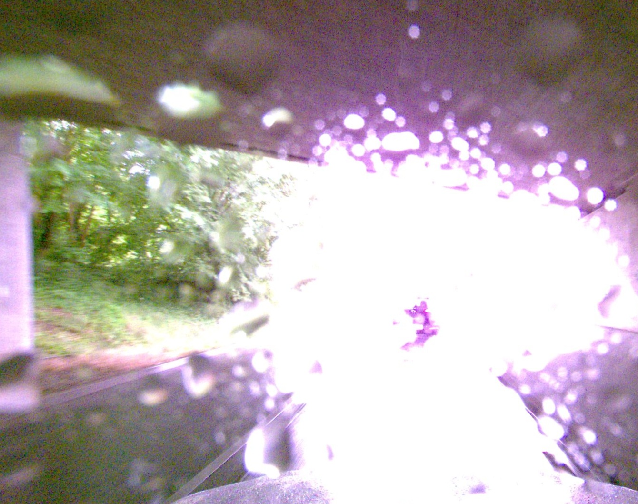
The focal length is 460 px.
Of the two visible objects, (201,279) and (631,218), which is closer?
(631,218)

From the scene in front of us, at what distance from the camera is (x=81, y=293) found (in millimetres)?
15632

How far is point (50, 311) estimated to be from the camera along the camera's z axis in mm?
13800

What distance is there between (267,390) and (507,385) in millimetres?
3686

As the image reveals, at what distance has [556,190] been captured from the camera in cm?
1389

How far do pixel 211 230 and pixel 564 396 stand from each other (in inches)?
532

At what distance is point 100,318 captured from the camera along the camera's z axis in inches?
579

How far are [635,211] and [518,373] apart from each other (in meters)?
7.77

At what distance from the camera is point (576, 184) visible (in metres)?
13.0

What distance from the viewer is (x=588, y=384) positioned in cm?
583

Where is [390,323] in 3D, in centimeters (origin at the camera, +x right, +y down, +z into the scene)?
(216, 207, 1320)

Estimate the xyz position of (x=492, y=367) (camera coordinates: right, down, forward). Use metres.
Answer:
(3.22, 2.11, 7.95)

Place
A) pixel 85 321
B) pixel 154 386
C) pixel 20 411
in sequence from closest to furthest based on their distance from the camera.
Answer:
1. pixel 20 411
2. pixel 154 386
3. pixel 85 321

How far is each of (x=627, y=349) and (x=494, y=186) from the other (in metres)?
6.70

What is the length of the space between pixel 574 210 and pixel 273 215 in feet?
36.5

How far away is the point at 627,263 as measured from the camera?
39.5 feet

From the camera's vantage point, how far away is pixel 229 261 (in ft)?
65.8

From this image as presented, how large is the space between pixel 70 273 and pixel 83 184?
10.5 feet

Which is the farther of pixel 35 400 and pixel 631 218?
pixel 631 218

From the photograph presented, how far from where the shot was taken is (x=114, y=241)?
2330 centimetres

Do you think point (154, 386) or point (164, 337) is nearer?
point (154, 386)

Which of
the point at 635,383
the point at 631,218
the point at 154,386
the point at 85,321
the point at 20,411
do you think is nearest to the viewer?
the point at 635,383

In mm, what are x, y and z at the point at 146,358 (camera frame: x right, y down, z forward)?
(-3436, 2236, 10294)
